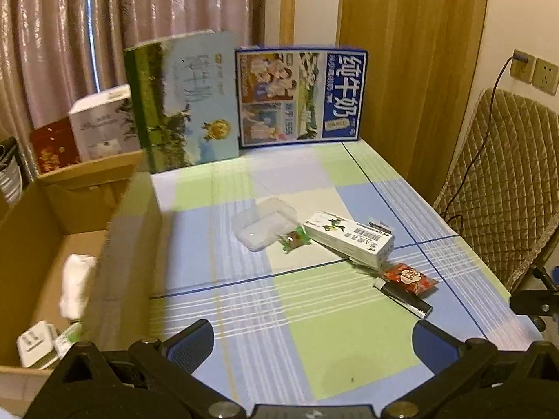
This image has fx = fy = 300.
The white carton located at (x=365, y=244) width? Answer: 4.7 centimetres
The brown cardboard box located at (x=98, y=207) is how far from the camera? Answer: About 39.7 centimetres from the camera.
